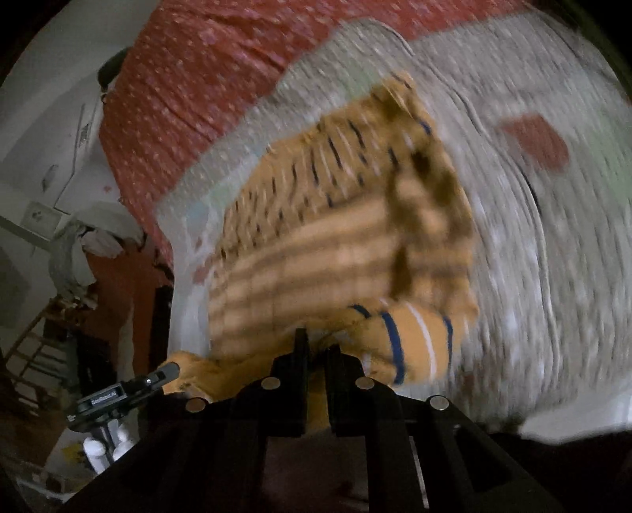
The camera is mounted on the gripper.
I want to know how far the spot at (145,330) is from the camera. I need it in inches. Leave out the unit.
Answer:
52.7
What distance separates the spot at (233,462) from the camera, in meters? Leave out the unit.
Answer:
0.043
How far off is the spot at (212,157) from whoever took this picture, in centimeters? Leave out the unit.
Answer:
51.3
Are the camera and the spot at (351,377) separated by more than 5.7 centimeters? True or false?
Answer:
True
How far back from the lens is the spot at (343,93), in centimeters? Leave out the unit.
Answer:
35.4
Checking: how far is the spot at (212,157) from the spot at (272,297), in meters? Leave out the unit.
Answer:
0.434
